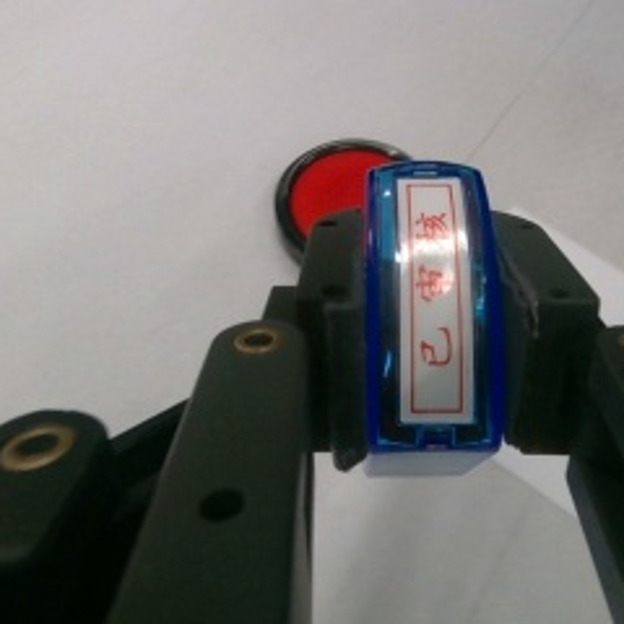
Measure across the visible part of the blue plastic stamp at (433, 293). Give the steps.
Actual size ≈ 5.9 cm
Endpoints: (431, 162), (436, 471)
Size in the image = √((436 − 431)² + (471 − 162)²) = 309 px
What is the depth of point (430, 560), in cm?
18.4
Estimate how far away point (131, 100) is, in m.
0.260
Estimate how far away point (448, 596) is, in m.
0.179
